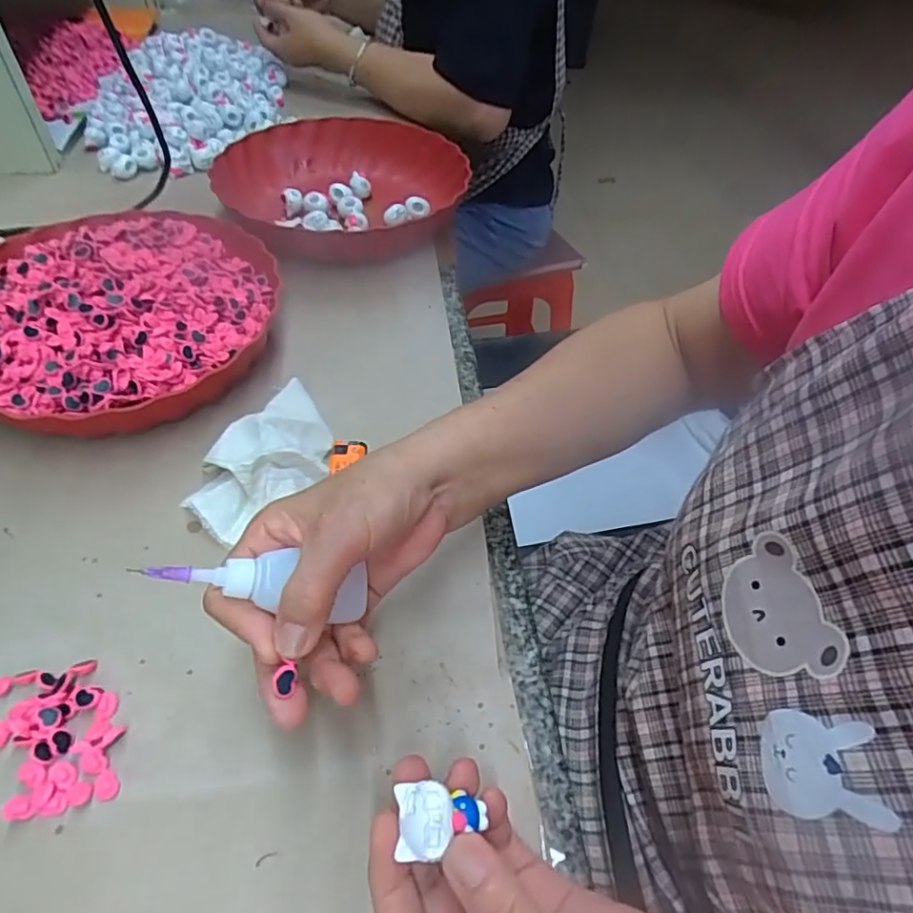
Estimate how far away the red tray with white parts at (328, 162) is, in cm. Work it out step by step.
Opposite edges: (209, 180), (469, 180)
True size ≈ 26.1 cm
Size in the image = 469 - 209 = 260 px
Focal length ≈ 580 px
Depth = focal length * true size / size in the image = 580 * 26.1 / 260 = 58.2 cm
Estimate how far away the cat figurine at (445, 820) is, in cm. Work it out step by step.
Opposite edges: (398, 821), (489, 822)
True size ≈ 3.4 cm
Size in the image = sqrt((489 - 398)^2 + (822 - 821)^2) = 91 px
Depth = focal length * true size / size in the image = 580 * 3.4 / 91 = 21.7 cm
